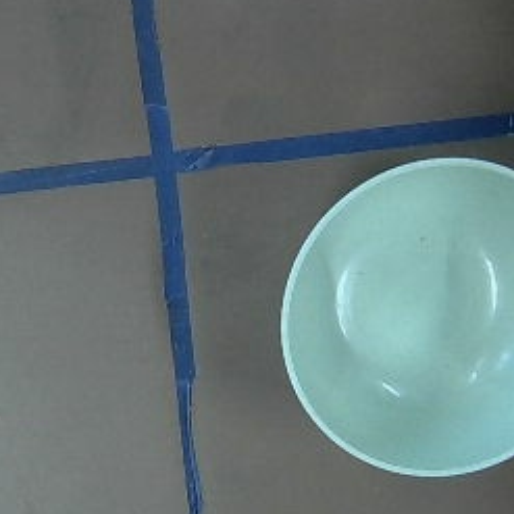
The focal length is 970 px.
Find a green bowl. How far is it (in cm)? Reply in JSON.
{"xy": [444, 309], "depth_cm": 45.3}
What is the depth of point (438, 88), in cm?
43.7
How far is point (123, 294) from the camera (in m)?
0.451
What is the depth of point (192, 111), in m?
0.435
